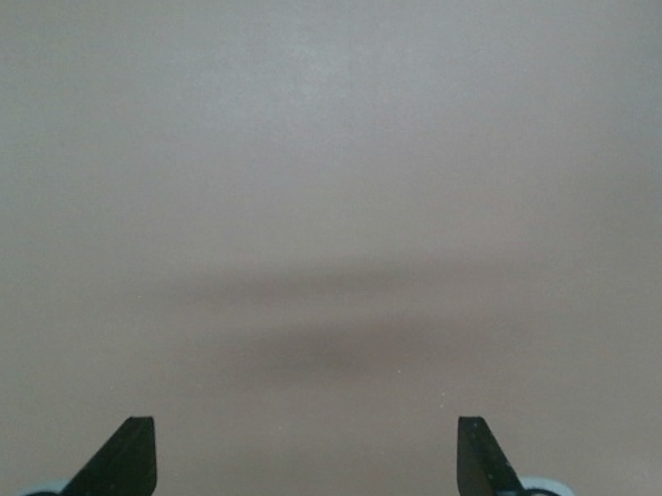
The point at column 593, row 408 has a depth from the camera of 62.5 centimeters.
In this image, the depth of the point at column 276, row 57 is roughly 54.1 centimeters.
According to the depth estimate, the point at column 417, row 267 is 58.9 centimeters from the camera.
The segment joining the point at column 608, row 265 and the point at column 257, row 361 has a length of 42.5 centimeters.
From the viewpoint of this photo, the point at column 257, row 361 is 61.0 centimeters away.
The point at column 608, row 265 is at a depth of 58.9 centimeters.
